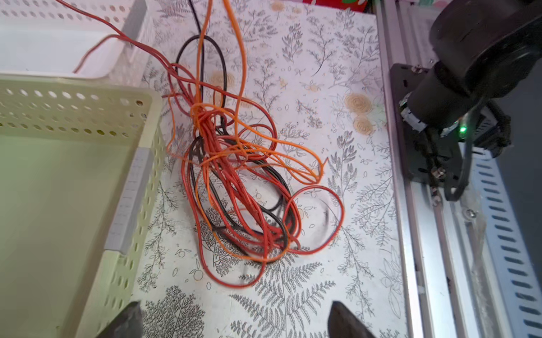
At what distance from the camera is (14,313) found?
0.178 meters

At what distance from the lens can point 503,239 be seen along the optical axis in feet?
0.978

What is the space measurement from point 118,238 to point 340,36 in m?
0.464

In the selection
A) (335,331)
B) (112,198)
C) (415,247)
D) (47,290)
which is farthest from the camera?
(415,247)

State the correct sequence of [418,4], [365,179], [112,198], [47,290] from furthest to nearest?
[418,4] → [365,179] → [112,198] → [47,290]

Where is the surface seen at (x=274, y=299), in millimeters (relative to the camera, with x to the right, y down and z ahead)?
(1, 116, 227)

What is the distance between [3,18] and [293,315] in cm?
58.8

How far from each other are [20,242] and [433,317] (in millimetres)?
406

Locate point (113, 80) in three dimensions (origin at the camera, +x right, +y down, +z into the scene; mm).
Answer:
(-172, -90, 243)

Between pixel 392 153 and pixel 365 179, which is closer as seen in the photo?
pixel 365 179

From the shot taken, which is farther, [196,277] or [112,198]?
[112,198]

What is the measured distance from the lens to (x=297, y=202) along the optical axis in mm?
281

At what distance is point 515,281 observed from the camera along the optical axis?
0.276 meters

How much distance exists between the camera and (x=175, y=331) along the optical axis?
0.198 m

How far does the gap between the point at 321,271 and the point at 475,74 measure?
23.2 centimetres

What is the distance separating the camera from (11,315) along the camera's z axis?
17.7cm

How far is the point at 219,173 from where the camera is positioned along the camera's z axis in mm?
259

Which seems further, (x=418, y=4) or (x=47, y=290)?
(x=418, y=4)

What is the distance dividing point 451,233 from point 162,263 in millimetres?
308

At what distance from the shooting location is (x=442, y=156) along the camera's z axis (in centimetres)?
32.8

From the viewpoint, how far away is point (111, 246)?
147mm

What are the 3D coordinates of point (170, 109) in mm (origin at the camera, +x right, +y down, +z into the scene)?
(-140, -76, 318)

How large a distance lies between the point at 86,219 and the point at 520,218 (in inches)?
18.95
